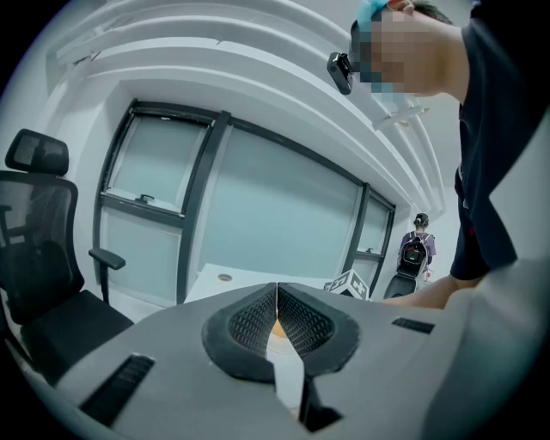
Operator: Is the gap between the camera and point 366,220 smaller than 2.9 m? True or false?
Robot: true
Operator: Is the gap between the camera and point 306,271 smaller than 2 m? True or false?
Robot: true
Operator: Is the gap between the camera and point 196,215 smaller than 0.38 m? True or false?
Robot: false
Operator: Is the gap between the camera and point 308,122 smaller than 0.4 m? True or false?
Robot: false
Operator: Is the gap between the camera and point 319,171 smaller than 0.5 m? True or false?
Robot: false
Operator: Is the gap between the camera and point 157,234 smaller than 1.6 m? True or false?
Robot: true
